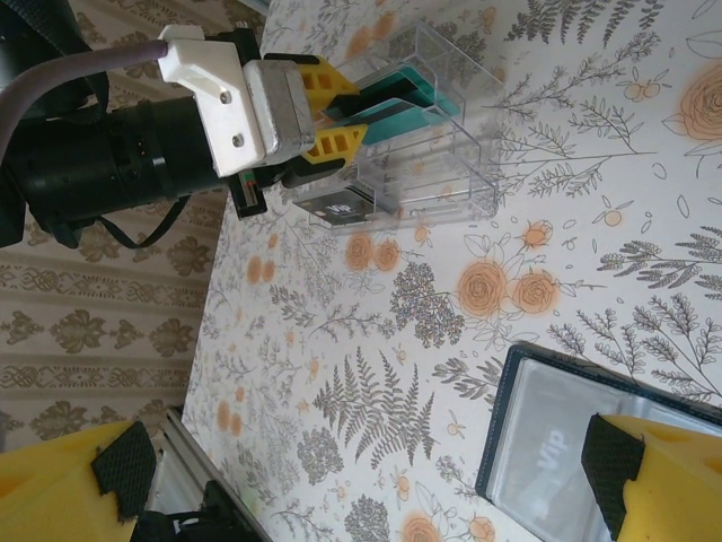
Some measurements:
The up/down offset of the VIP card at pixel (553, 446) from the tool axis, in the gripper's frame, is 128 millimeters down.
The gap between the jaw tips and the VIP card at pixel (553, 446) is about 205 millimeters.
